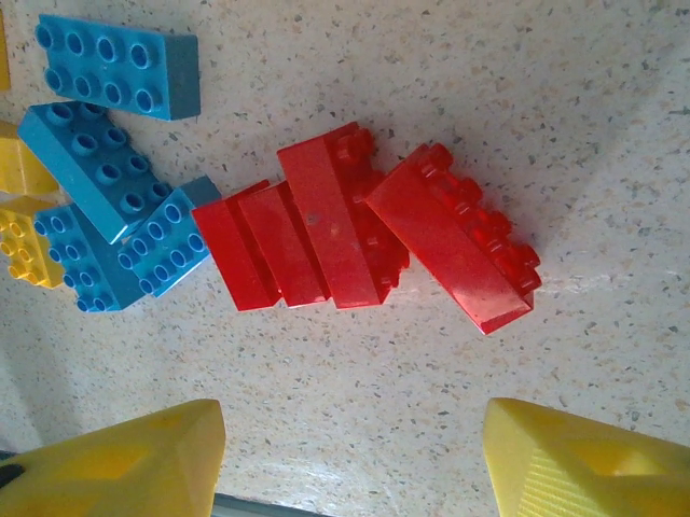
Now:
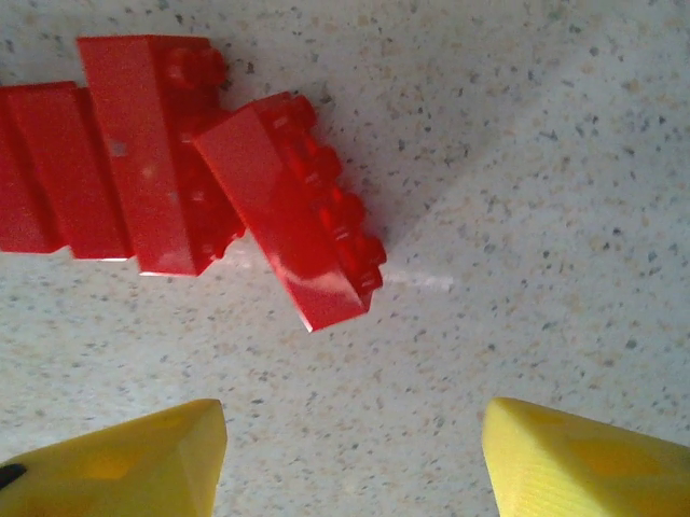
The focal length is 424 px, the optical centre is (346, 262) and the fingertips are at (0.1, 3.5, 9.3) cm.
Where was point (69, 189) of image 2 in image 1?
[281, 255]
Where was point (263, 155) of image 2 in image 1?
[418, 198]
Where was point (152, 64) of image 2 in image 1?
[328, 153]
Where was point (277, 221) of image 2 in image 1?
[439, 247]
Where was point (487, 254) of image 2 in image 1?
[642, 237]
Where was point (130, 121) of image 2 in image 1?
[318, 197]
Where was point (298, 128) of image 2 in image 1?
[440, 170]
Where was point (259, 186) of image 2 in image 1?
[419, 223]
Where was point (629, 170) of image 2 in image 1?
out of view
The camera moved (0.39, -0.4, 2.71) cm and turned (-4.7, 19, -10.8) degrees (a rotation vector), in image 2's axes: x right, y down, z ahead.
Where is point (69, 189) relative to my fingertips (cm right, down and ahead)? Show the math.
Match in image 1: (281, 255)
Lens distortion: small
Without the rotation = (281, 255) rotated by (4.7, -19, 10.8) degrees = (130, 189)
Shift in x = 130 - 69 = 61 px
Pixels from centre = 130 - 346 = -216 px
Depth = (focal length * move right - pixels from centre * move ahead) / shift = (424 * 0.39 - (-216) * 2.71) / 61 = (165.36 - (-585.36)) / 61 = 750.72 / 61 = 12.3 cm
Right of the camera: about -8.2 cm
Down from the camera: about -2.2 cm
From the fingertips = (right, down, depth) - fingertips = (-8.2, -2.2, 12.3) - (0.1, 3.5, 9.3) = (-8.3, -5.7, 3.0) cm
Would closing now pinch that exact spot? no
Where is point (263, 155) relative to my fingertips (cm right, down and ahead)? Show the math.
Match in image 1: (418, 198)
Lens distortion: small
Without the rotation = (418, 198) rotated by (4.7, -19, 10.8) degrees = (291, 164)
Shift in x = 291 - 263 = 28 px
Pixels from centre = 291 - 346 = -55 px
Depth = (focal length * move right - pixels from centre * move ahead) / shift = (424 * 0.39 - (-55) * 2.71) / 28 = (165.36 - (-149.05)) / 28 = 314.41 / 28 = 11.2 cm
Right of the camera = (x - centre x) * depth / focal length = (263 - 346) * 11.2 / 424 = -2.2 cm
Down from the camera = (y - centre y) * depth / focal length = (155 - 262) * 11.2 / 424 = -2.8 cm
From the fingertips = (right, down, depth) - fingertips = (-2.2, -2.8, 11.2) - (0.1, 3.5, 9.3) = (-2.3, -6.3, 1.9) cm
Would closing now pinch that exact spot? no
